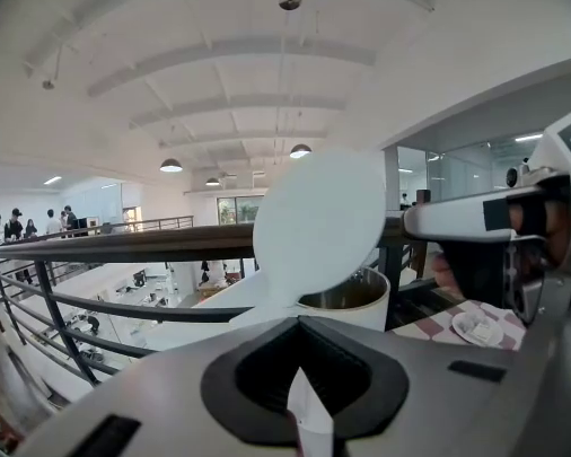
<question>Compute the depth of point (431, 110) in camera coordinates. In metres, please. Round it.</question>
<answer>around 1.4 meters</answer>
<question>Which of point (391, 205) and point (137, 246) is the camera farther from?</question>
<answer>point (391, 205)</answer>
<question>Check if point (359, 82) is closer to camera than point (424, 296). True or false?</question>
<answer>false</answer>
